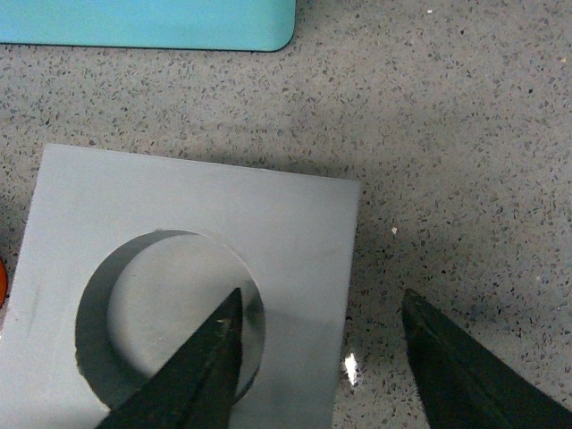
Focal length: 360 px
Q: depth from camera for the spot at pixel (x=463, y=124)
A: Roughly 176 mm
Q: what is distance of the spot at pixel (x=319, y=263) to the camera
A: Roughly 91 mm
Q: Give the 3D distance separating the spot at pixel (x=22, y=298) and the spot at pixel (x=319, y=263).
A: Roughly 80 mm
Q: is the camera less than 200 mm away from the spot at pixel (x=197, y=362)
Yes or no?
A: Yes
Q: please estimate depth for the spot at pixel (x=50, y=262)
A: Roughly 96 mm
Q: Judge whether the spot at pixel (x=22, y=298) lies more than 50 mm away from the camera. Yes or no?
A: Yes
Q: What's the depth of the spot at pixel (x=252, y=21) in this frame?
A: Roughly 157 mm
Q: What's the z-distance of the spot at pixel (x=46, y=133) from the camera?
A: Roughly 184 mm
